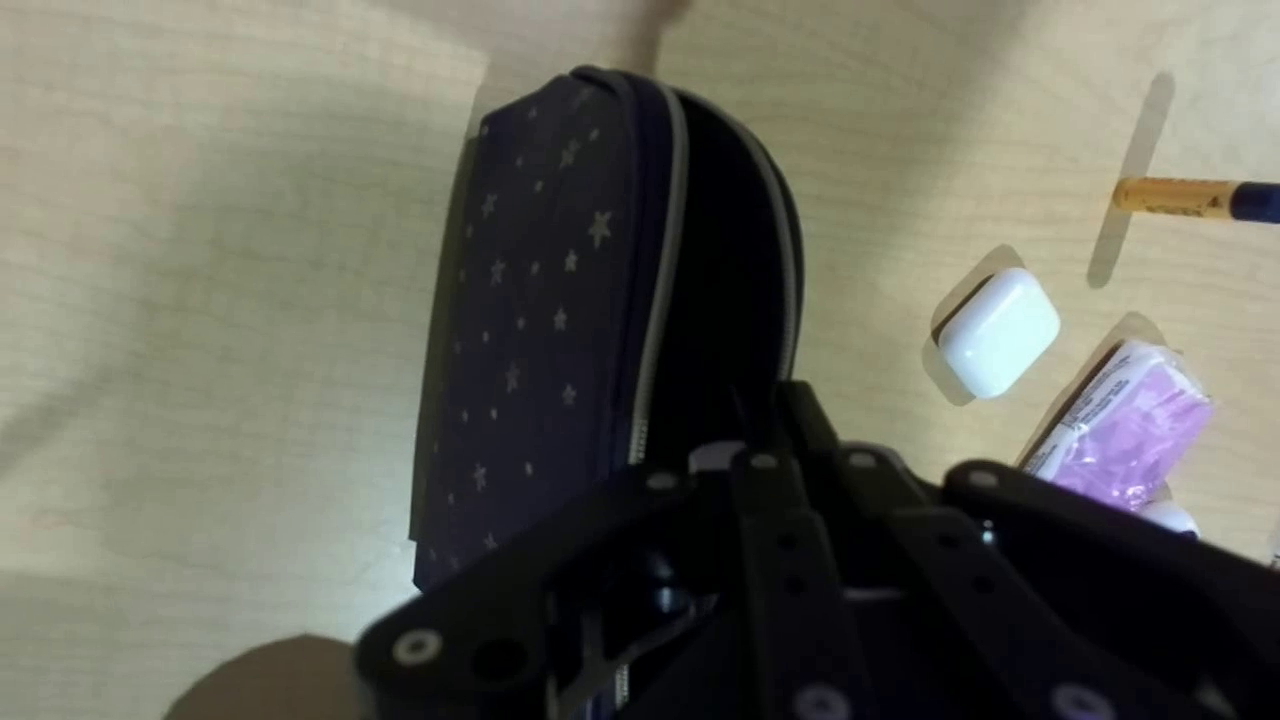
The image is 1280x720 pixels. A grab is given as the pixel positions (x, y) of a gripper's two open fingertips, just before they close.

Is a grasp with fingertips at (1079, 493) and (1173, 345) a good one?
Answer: Yes

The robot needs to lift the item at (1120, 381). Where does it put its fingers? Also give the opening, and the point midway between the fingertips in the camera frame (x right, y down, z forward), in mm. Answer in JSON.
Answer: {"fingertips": [[1077, 494], [1154, 328]], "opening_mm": 90, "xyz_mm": [236, 26, 368]}

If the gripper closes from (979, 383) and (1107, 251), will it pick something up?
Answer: No

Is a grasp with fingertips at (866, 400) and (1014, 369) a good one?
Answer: No

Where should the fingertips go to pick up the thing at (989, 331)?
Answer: [[945, 273], [1017, 391]]

